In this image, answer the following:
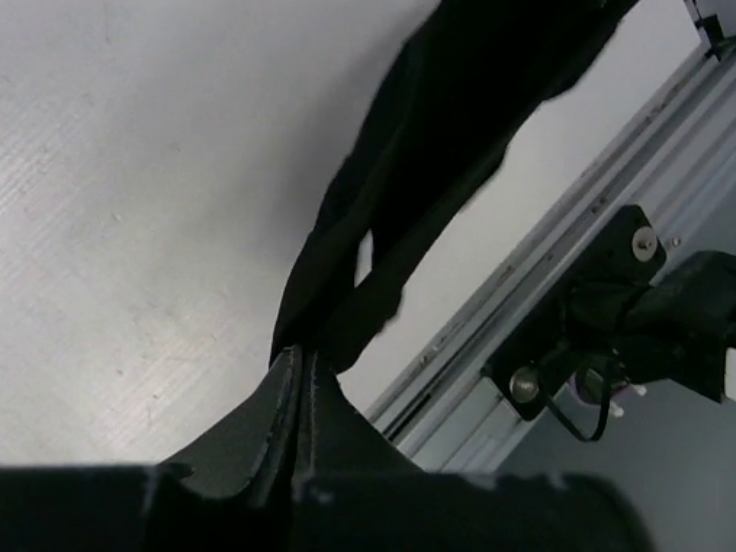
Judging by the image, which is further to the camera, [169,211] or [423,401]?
[423,401]

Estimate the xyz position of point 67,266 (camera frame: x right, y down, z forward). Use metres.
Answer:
(-0.172, -0.005, 0.315)

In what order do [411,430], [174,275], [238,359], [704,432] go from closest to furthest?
[174,275]
[238,359]
[411,430]
[704,432]

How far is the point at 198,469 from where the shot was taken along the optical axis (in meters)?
0.071

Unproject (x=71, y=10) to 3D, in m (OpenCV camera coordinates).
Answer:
(-0.161, -0.144, 0.301)

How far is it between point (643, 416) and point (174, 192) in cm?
46.2

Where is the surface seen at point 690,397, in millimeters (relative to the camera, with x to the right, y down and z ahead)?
(312, 118, 568)

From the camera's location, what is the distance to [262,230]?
0.363 meters

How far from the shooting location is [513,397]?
1.529 feet

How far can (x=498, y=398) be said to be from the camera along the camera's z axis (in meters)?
0.469

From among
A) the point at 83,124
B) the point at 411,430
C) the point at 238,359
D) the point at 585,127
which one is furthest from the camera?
the point at 585,127

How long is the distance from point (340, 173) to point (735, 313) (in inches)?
10.04

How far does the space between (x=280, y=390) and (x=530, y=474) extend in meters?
0.440

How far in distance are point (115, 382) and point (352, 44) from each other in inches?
10.25

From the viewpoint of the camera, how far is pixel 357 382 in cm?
40.7

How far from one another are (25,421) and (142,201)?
0.478ft

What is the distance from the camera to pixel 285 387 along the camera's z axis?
0.365ft

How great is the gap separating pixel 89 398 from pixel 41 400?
0.086 ft

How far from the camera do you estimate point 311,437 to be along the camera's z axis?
0.284 feet

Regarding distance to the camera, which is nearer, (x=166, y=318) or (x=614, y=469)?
(x=166, y=318)

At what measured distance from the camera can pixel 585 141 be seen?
471 mm

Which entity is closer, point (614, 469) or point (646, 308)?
point (646, 308)

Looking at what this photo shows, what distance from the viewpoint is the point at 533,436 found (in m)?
0.488
